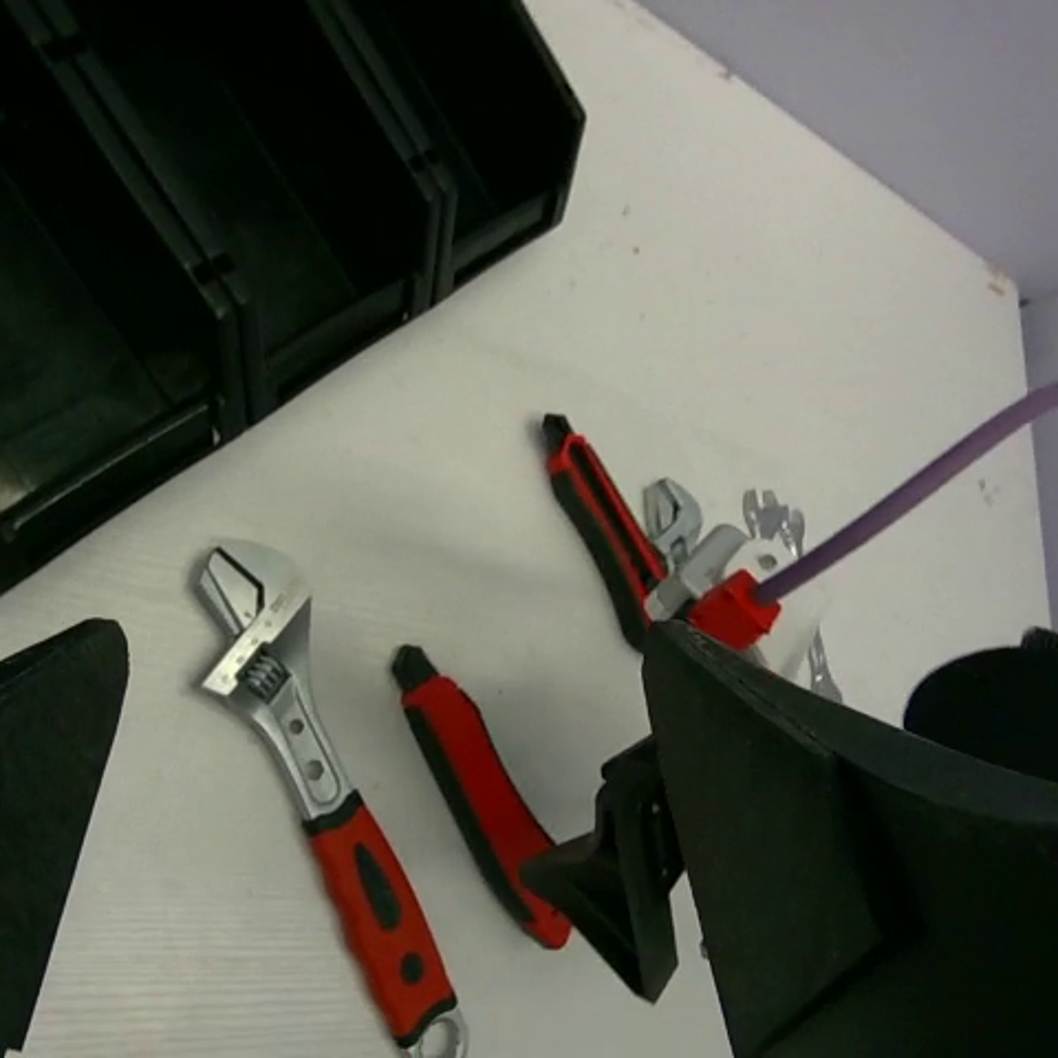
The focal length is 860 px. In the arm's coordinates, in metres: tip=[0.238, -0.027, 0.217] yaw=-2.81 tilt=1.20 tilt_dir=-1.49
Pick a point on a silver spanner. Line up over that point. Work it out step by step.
Silver spanner: at (256, 594)
Spot straight below the gripper: (97, 702)
Gap right in the image ~ 0.059 m
Gap up in the image ~ 0.046 m
Image right, in the arm's axes = (cos(yaw), sin(yaw)) = (cos(-2.81), sin(-2.81)) = (-0.946, -0.326)
Image up, in the arm's axes = (-sin(yaw), cos(yaw)) = (0.326, -0.946)
Move = gap right * image right + gap up * image up = 0.059 * (-0.946, -0.326) + 0.046 * (0.326, -0.946) = (-0.041, -0.063) m
New position = tip + move = (0.238, -0.027) + (-0.041, -0.063) = (0.197, -0.090) m
Distance to move = sqrt((-0.041)**2 + (-0.063)**2) = 0.075 m
Lined up before the move (within 0.02 m)? 0.075 >= 0.02, so no
